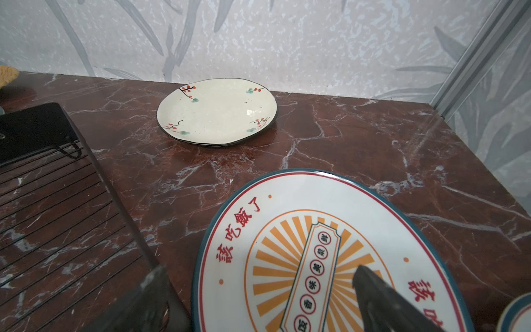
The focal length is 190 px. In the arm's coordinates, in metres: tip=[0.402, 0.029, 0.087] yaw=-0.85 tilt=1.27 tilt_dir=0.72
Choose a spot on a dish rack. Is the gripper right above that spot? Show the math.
Dish rack: pixel (76, 255)
Spot straight below the gripper: (258, 309)
Gap right in the picture ≈ -0.173 m
Gap up in the picture ≈ 0.038 m
Picture right, in the arm's axes = (cos(yaw), sin(yaw)) = (cos(-0.85), sin(-0.85)) = (0.660, -0.751)
Picture up, in the arm's axes = (-sin(yaw), cos(yaw)) = (0.751, 0.660)
Move = gap right × picture right + gap up × picture up = -0.173 × (0.660, -0.751) + 0.038 × (0.751, 0.660) = (-0.086, 0.155) m
New position = tip + move = (0.402, 0.029) + (-0.086, 0.155) = (0.316, 0.184) m
Length of the move = √((-0.086)² + 0.155²) = 0.177 m
Lined up (within 0.02 m)? 0.177 ≥ 0.02, so no
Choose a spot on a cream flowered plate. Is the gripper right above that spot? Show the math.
Cream flowered plate: pixel (214, 112)
Spot straight below the gripper: (258, 309)
Gap right in the picture ≈ -0.080 m
Gap up in the picture ≈ 0.262 m
Picture right, in the arm's axes = (cos(yaw), sin(yaw)) = (cos(-0.85), sin(-0.85)) = (0.660, -0.751)
Picture up, in the arm's axes = (-sin(yaw), cos(yaw)) = (0.751, 0.660)
Move = gap right × picture right + gap up × picture up = -0.080 × (0.660, -0.751) + 0.262 × (0.751, 0.660) = (0.144, 0.233) m
New position = tip + move = (0.402, 0.029) + (0.144, 0.233) = (0.546, 0.262) m
Length of the move = √(0.144² + 0.233²) = 0.274 m
Lined up (within 0.02 m)? 0.274 ≥ 0.02, so no
